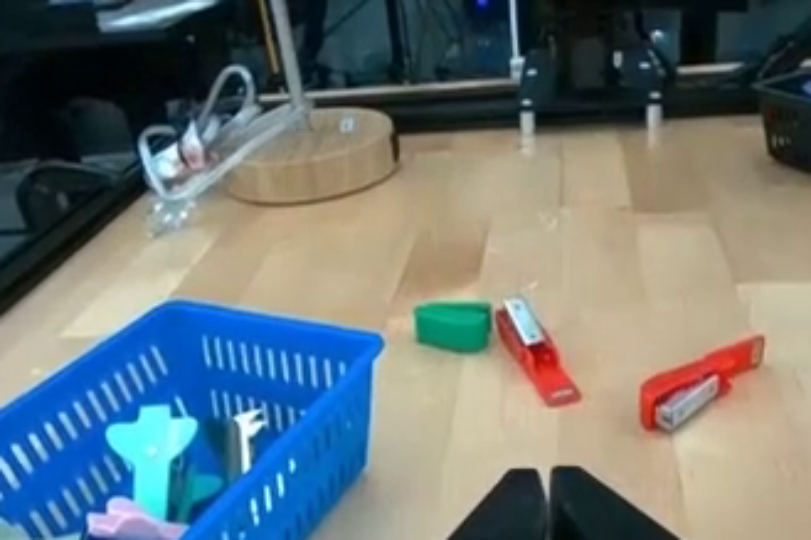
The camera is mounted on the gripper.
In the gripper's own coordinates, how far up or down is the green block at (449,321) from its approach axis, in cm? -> The gripper's vertical error to the green block at (449,321), expressed in its own frame, is 6.2 cm down.
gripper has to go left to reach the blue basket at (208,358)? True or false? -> True.
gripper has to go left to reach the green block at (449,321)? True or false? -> True.
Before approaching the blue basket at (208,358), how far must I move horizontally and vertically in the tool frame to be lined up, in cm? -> Move the gripper 12.4 cm left and 6.2 cm down.
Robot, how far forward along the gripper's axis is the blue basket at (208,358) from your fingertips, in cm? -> 23.3 cm forward.
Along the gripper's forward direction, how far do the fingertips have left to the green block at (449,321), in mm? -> I'd say 288 mm.
